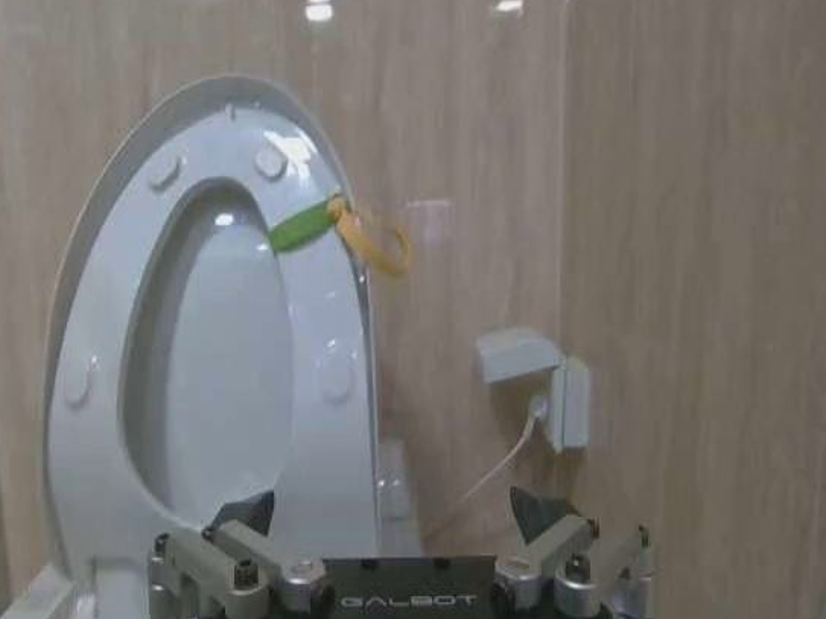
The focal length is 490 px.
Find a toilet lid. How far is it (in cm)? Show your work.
Pixel: (210, 380)
Opposite edges: (50, 333), (367, 313)
Apparent size = sqrt((367 - 50)^2 + (333 - 313)^2) = 318 px
Physical size: about 35.9 cm
Distance = focal length * physical size / apparent size = 490 * 35.9 / 318 = 55.3 cm
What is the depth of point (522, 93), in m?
0.818
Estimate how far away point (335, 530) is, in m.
0.517
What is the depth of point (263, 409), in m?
0.578
